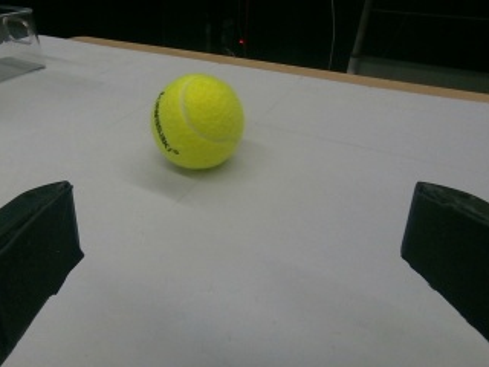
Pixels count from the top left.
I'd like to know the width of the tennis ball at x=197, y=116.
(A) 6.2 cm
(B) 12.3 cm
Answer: A
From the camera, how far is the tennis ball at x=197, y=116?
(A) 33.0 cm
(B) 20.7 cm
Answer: B
